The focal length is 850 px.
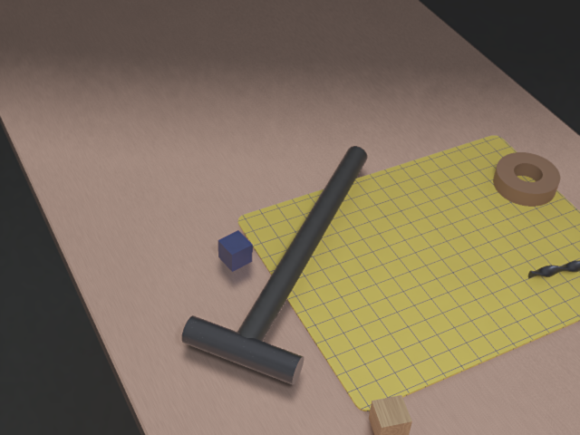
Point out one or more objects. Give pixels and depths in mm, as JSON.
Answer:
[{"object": "cube", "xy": [390, 416], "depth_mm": 708}]

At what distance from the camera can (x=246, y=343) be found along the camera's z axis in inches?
29.82

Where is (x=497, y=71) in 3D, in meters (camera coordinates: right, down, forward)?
(0.275, -0.194, 1.126)

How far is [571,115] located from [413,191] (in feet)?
4.950

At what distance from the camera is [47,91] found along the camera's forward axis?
105.7cm

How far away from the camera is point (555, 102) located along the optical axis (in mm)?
2336

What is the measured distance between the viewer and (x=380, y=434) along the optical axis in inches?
27.86

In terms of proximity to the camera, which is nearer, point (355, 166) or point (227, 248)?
point (227, 248)

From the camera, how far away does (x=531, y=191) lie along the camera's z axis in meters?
0.924

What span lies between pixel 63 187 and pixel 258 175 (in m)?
0.216

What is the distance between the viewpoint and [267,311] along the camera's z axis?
2.584 feet

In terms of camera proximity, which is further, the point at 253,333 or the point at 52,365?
the point at 52,365

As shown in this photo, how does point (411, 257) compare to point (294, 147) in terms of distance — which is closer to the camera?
point (411, 257)

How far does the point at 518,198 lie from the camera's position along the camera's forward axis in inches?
36.66

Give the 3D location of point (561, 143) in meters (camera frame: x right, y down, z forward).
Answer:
(0.327, -0.089, 1.021)

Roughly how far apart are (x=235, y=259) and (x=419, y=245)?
195 mm

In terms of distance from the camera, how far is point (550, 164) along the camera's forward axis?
958mm

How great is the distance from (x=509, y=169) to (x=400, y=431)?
366 millimetres
